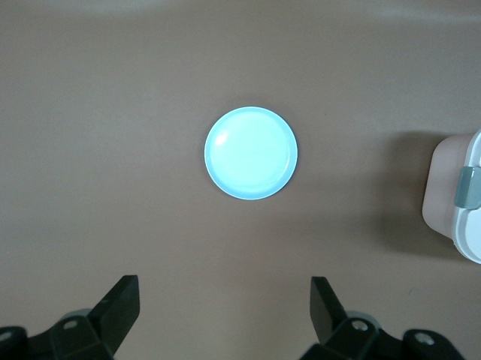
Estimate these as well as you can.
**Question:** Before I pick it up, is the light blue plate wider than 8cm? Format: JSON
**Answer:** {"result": true}

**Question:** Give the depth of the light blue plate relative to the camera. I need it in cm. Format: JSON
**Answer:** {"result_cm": 59.2}

